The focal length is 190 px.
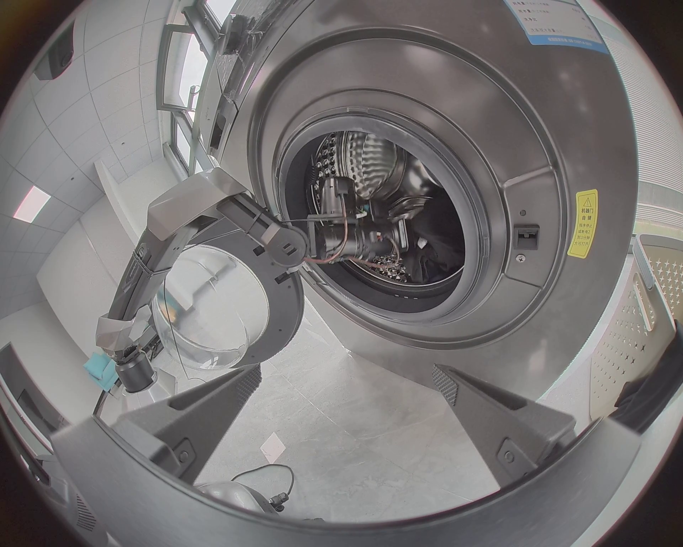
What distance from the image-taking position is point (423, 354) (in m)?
0.326

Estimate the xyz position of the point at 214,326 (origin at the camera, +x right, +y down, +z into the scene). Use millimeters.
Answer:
(-310, 130, 384)

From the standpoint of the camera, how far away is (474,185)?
0.116 m

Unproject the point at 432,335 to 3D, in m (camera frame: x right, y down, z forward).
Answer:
(0.150, 0.105, 0.282)

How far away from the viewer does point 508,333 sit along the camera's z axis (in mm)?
167

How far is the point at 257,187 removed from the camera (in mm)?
312

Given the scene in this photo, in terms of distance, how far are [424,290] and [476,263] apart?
0.163 meters

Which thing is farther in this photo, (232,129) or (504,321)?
(232,129)

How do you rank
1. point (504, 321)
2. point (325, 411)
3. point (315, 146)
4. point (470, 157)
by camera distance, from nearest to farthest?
1. point (470, 157)
2. point (504, 321)
3. point (315, 146)
4. point (325, 411)

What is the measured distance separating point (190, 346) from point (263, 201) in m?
0.427

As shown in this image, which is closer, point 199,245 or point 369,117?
point 369,117

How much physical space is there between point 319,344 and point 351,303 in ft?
1.547

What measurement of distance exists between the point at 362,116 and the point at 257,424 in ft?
2.920

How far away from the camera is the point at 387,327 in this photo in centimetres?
36.0

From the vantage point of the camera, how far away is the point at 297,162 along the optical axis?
228 millimetres

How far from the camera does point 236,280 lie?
35.2cm

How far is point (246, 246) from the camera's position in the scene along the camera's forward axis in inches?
13.47
